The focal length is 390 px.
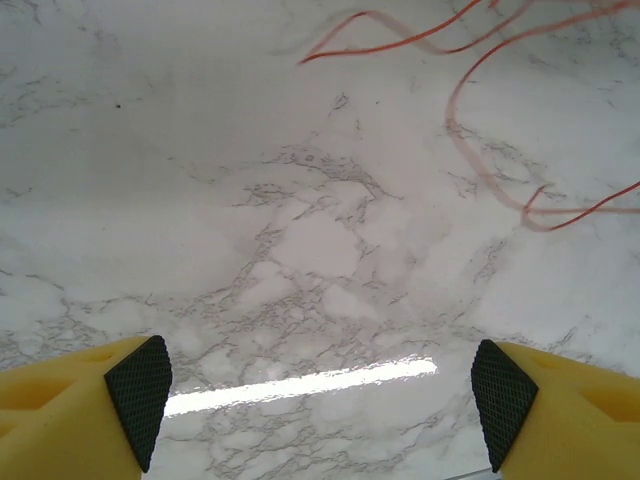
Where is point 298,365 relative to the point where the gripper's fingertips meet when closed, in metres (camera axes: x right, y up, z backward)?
(-0.014, -0.052, -0.158)

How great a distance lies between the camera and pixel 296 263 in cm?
25.3

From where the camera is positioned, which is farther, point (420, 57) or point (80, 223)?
point (420, 57)

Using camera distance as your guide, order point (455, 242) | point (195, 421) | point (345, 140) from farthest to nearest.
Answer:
1. point (455, 242)
2. point (345, 140)
3. point (195, 421)

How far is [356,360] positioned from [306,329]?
0.042 meters

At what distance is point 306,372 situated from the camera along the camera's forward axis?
10.03 inches

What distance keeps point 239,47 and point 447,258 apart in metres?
0.201

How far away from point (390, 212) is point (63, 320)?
210 millimetres

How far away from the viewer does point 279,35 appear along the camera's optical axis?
0.248 m

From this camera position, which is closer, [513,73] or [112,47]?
[112,47]

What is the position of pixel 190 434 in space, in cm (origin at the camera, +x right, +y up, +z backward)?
(-7.7, -11.8, -23.5)

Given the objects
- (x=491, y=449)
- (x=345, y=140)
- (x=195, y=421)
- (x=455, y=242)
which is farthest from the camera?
(x=455, y=242)

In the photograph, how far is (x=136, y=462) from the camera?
81 millimetres

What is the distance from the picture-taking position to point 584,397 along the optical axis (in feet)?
0.226

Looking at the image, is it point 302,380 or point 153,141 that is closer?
point 153,141

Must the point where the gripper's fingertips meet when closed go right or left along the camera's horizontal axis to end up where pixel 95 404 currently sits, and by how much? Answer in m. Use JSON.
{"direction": "left", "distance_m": 0.040}

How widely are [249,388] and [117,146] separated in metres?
0.165

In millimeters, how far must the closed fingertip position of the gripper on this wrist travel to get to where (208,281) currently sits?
157

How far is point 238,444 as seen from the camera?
0.243 metres

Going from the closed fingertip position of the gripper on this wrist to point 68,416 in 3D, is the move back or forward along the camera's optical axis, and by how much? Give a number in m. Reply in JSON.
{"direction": "back", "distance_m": 0.035}

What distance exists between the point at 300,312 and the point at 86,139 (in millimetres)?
162

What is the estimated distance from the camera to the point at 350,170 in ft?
0.862

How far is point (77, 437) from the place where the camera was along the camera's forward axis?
0.205 ft

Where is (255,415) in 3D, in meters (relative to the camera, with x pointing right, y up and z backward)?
(-0.040, -0.111, -0.246)

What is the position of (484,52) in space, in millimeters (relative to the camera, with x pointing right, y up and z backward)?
(126, 141, -293)

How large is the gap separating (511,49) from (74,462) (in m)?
0.355

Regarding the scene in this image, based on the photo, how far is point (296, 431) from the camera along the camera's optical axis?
253mm
